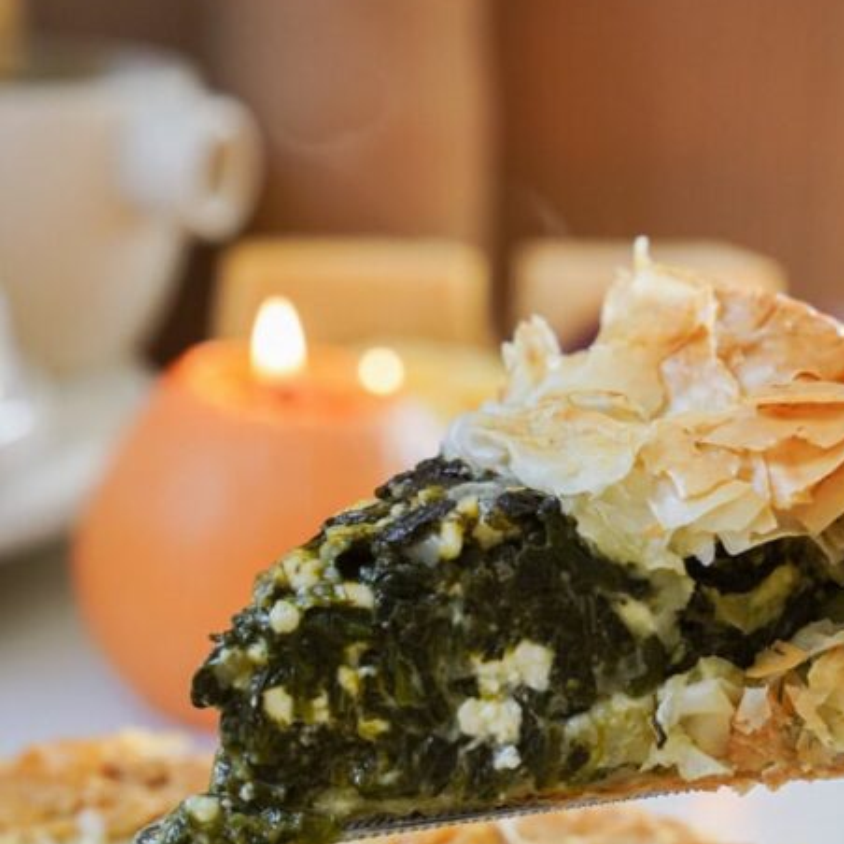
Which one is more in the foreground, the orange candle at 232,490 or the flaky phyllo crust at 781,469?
The flaky phyllo crust.
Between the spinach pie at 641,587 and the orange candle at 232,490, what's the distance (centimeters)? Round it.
23 cm.
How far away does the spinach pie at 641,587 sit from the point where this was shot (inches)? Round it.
19 in.
